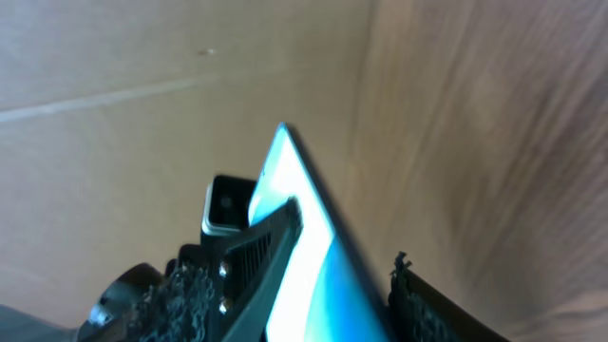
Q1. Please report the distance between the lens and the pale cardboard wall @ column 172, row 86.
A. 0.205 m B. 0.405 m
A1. B. 0.405 m

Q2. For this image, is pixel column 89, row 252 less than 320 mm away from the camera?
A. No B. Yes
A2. A. No

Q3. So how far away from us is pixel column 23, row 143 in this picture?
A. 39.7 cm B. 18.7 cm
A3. A. 39.7 cm

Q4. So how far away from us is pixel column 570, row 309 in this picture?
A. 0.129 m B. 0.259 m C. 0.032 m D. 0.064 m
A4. B. 0.259 m

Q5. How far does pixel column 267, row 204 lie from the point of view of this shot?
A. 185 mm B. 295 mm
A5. A. 185 mm

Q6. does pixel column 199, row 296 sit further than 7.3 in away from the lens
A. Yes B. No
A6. B. No

